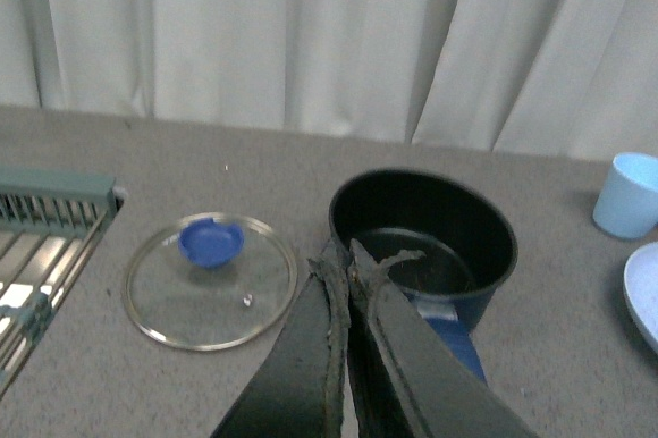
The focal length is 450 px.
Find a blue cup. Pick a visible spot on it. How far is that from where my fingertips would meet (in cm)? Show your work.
Where the fingertips would meet: pixel (340, 255), depth ≈ 10.2 cm
Blue cup: pixel (626, 208), depth ≈ 52.4 cm
Forward = object depth − fingertip depth = 52.4 − 10.2 = 42.2 cm
Right of the fingertips ≈ 37.8 cm
Down from the fingertips ≈ 2.3 cm
Straight-line distance = √(forward² + right² + down²) = √(42.2² + 37.8² + 2.3²) = 56.7 cm
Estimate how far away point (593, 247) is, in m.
0.538
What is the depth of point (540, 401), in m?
0.373
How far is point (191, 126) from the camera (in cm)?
70.5
